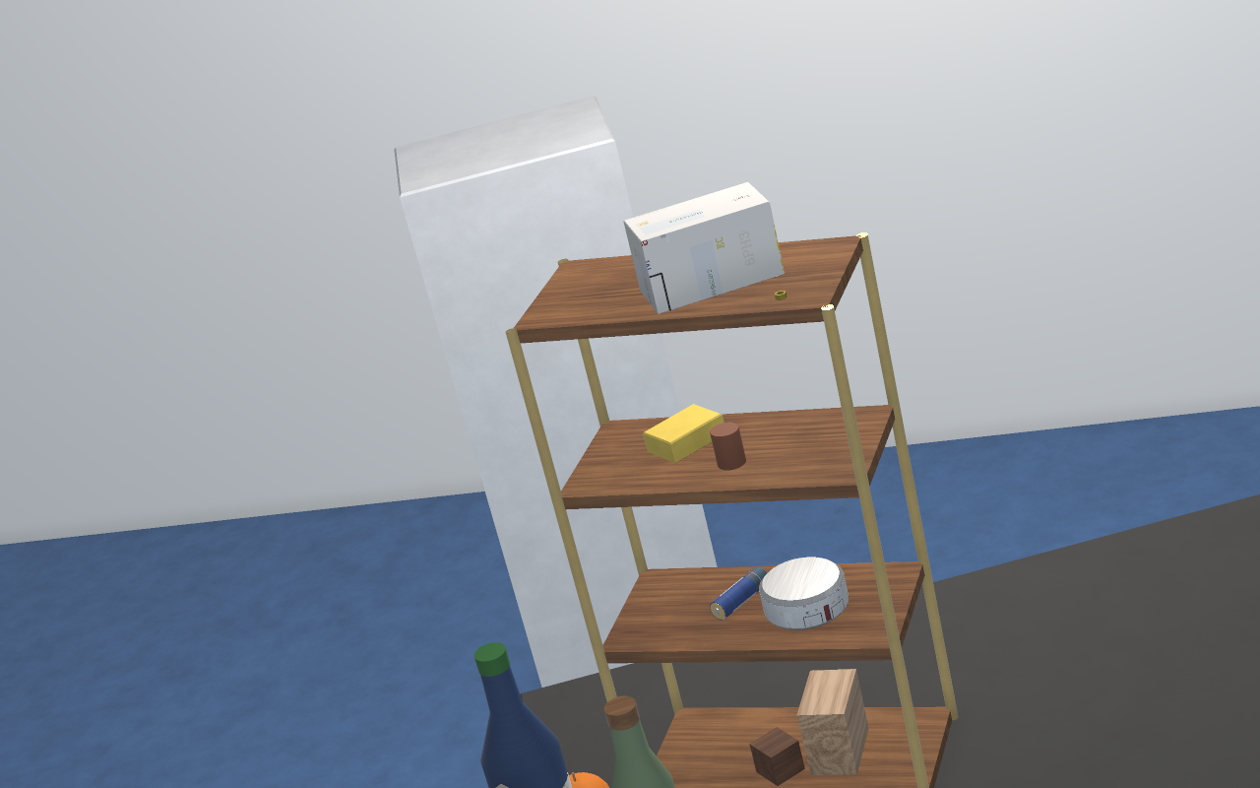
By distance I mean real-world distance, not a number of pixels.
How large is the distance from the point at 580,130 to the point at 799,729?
1.500 metres

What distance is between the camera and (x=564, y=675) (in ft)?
12.424

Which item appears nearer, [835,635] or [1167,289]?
[835,635]

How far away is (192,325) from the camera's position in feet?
15.142

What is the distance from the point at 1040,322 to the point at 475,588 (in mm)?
1274

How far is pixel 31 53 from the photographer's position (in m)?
4.371

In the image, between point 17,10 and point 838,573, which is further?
point 17,10

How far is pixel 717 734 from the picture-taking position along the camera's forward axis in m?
2.236

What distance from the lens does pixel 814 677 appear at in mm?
2157

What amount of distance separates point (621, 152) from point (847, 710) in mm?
2301

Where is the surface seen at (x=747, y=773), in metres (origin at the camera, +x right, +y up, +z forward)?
(0.121, -0.391, 2.163)

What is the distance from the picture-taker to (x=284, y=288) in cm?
453.0

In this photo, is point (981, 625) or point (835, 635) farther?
point (981, 625)

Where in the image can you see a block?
[777,756]

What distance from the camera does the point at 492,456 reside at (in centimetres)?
358.8

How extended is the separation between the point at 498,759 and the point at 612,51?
2419mm

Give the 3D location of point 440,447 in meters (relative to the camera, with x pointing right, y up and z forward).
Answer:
(-0.420, -0.119, 4.653)

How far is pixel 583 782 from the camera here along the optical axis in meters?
2.132
